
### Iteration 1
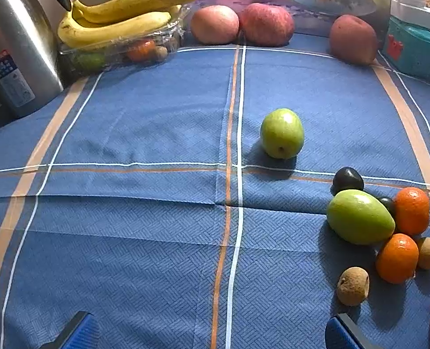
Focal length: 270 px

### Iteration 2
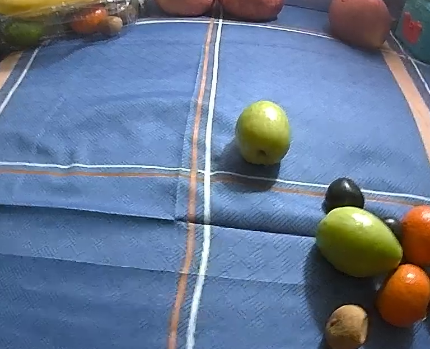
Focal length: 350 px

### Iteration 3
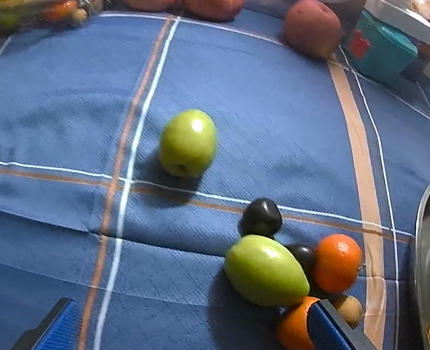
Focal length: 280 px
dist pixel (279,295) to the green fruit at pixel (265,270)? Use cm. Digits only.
1.8
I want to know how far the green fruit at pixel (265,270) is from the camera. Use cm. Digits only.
14.2
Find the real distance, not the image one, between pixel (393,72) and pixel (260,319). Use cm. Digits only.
38.3
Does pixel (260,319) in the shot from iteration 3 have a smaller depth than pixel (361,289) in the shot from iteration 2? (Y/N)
Y
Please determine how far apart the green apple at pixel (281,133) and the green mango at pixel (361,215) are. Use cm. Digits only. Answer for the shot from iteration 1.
9.1
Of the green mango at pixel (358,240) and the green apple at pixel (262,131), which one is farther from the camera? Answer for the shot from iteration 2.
green apple
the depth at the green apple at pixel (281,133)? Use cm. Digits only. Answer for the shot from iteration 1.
22.1
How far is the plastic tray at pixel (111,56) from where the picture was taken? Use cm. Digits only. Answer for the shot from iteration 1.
35.5
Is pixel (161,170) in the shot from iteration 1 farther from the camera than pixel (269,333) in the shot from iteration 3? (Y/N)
Y
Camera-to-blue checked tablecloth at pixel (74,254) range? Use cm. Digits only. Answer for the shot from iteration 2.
19.6
